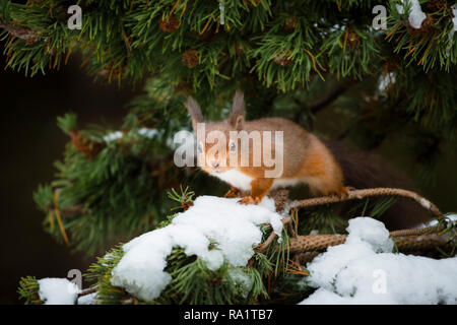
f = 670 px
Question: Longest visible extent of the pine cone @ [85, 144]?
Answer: 4.7 centimeters end to end.

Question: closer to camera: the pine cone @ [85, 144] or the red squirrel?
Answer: Going with the red squirrel.

